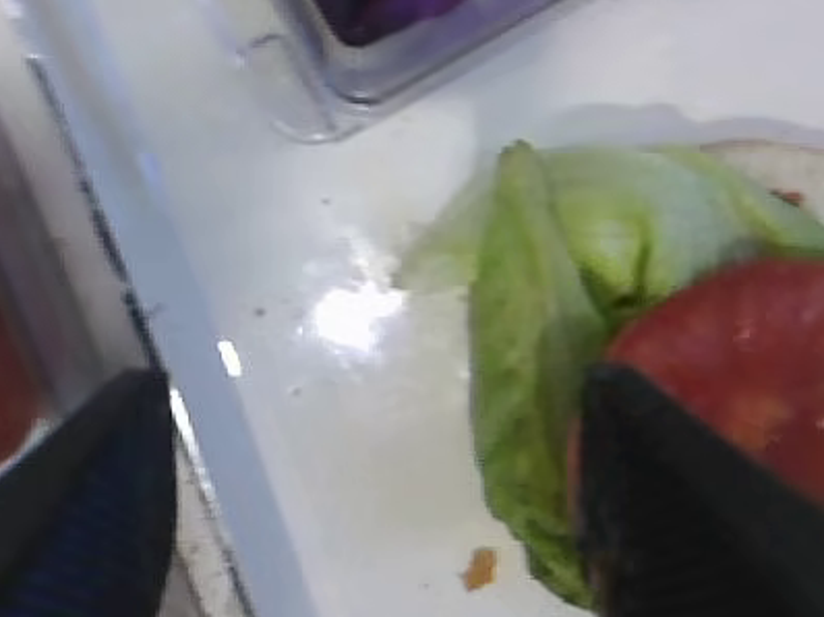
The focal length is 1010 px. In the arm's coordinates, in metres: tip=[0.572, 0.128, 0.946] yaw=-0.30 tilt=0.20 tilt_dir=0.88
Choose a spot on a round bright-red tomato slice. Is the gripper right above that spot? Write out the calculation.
Round bright-red tomato slice: at (775, 346)
Going straight down, the gripper lands at: (333, 241)
Offset right in the picture ≈ 0.086 m
Offset up in the picture ≈ -0.015 m
Picture right, in the arm's axes = (cos(yaw), sin(yaw)) = (cos(-0.30), sin(-0.30)) = (0.955, -0.296)
Picture up, in the arm's axes = (-sin(yaw), cos(yaw)) = (0.296, 0.955)
Move = offset right · picture right + offset up · picture up = 0.086 · (0.955, -0.296) + (-0.015) · (0.296, 0.955) = (0.078, -0.040) m
Target = tip + move = (0.572, 0.128) + (0.078, -0.040) = (0.650, 0.088) m
Distance to move = √(0.078² + (-0.040)²) = 0.088 m
Lined up (within 0.02 m)? 0.088 ≥ 0.02, so no
